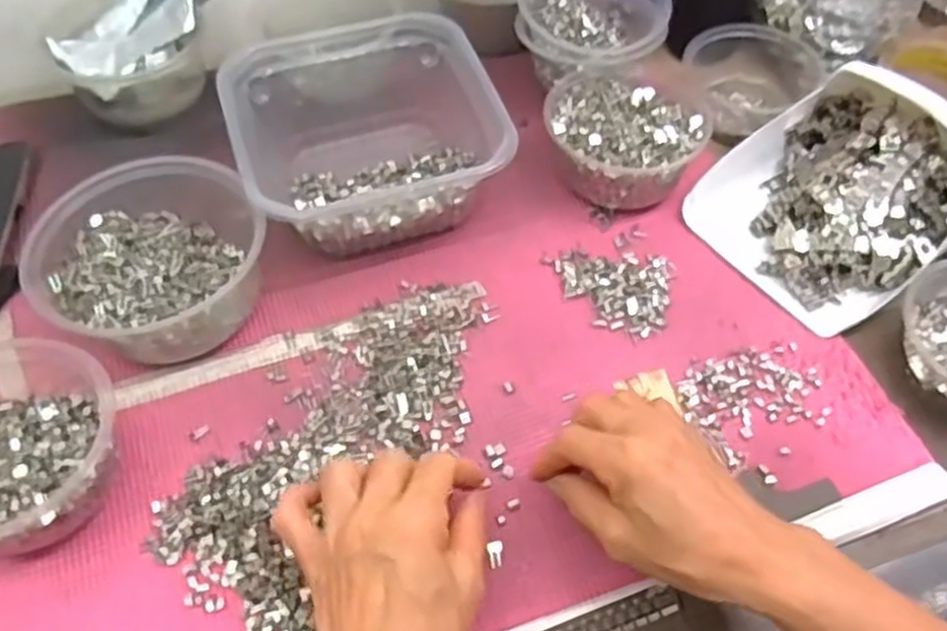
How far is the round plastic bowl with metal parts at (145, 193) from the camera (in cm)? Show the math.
Edges: (19, 260), (258, 260)
True span ≈ 15.0 cm
Span in the image = 258 - 19 = 239 px
Focal length ≈ 800 px
Distance from the camera = focal length · true span / span in the image = 800 · 15.0 / 239 = 50.2 cm
